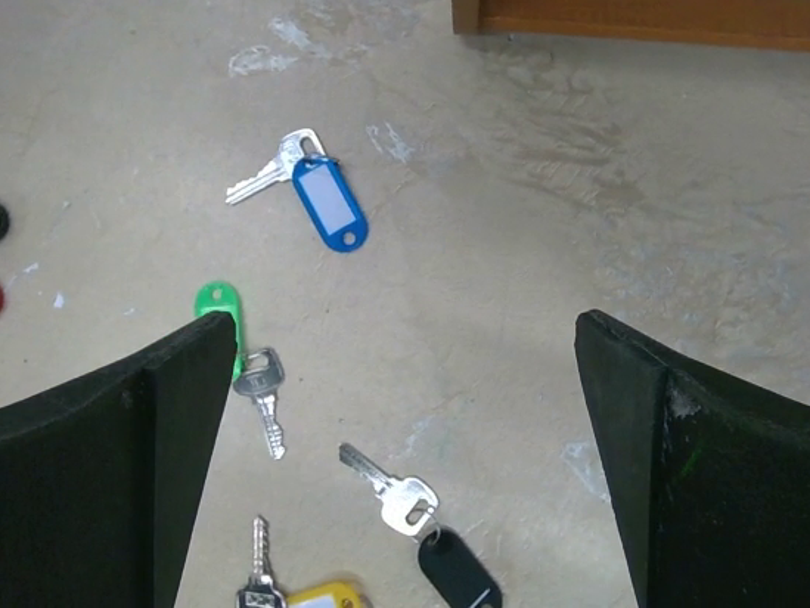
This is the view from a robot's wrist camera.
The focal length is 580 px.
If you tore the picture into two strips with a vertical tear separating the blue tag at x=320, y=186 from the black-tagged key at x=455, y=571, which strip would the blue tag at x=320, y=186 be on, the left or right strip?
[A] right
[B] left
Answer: B
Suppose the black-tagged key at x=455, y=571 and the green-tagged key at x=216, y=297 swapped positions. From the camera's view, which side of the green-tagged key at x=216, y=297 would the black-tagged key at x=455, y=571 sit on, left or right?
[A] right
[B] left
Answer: B
